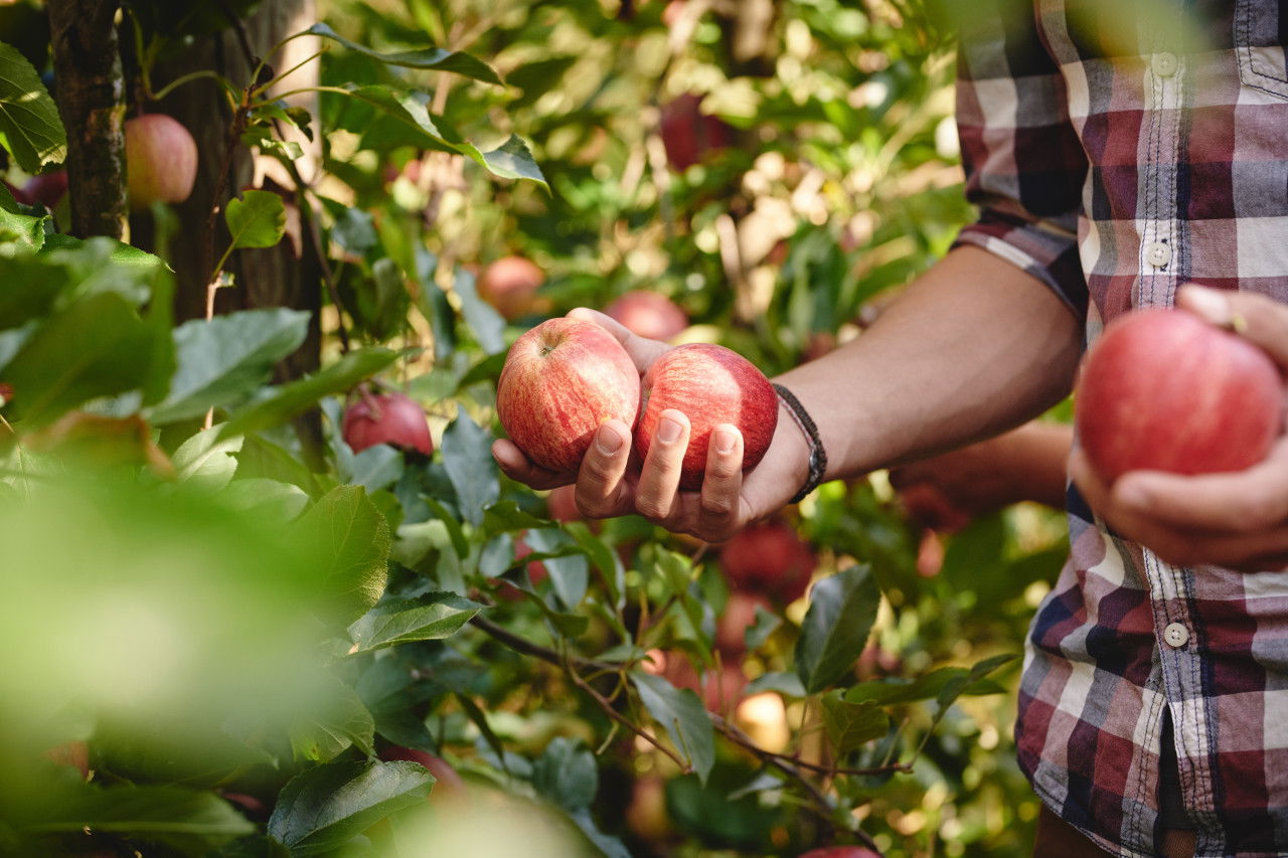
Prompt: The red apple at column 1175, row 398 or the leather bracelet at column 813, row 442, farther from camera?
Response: The more distant is the leather bracelet.

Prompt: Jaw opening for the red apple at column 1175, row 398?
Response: Something like 7.7 centimeters.

